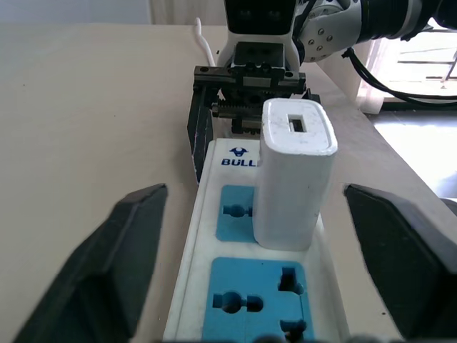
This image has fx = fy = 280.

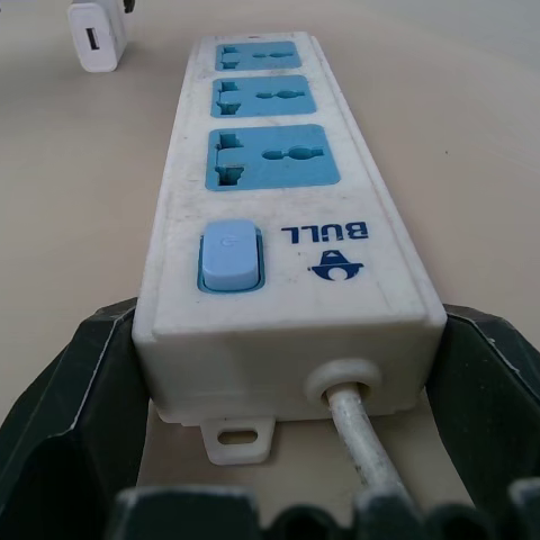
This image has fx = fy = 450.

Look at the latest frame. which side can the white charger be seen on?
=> left
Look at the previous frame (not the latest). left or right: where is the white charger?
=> right
